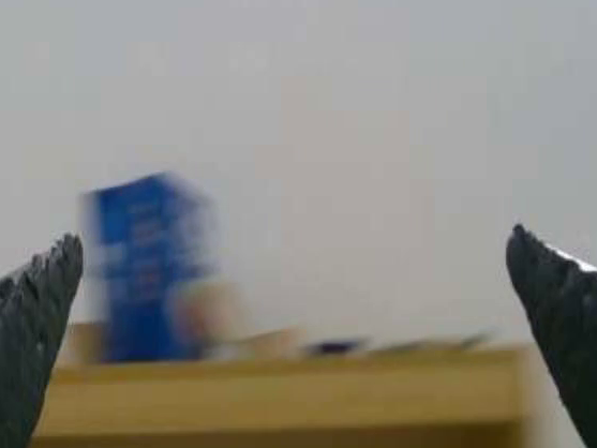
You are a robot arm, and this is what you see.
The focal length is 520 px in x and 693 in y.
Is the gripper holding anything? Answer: No, there is nothing between its fingers.
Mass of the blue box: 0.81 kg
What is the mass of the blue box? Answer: 0.81 kg
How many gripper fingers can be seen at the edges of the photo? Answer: Two
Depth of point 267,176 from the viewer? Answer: 1.5 m.
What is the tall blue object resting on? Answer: The blue object is standing on top of a light wooden shelf or piece of furniture.
